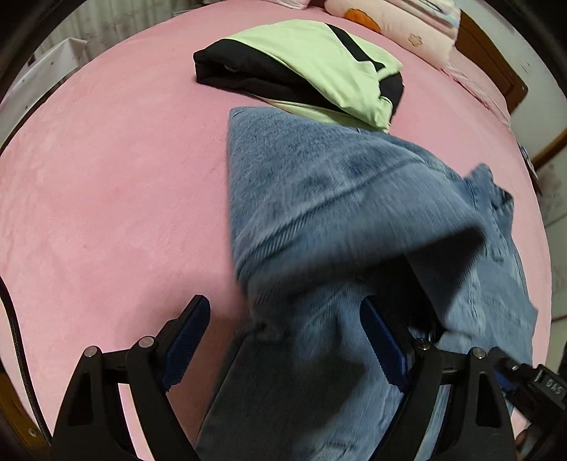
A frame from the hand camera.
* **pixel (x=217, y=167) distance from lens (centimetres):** 14.9
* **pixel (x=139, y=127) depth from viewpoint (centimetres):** 15.3
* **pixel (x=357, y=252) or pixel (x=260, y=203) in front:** pixel (x=357, y=252)
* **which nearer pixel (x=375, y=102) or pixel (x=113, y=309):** pixel (x=113, y=309)
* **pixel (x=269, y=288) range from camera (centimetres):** 10.5
